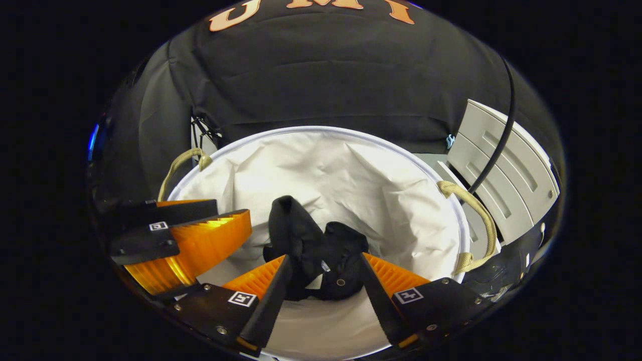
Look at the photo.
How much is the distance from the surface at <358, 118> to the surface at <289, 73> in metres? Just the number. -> 0.448
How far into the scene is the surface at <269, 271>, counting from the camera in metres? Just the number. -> 0.103
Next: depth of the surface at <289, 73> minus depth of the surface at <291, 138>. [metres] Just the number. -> 0.304
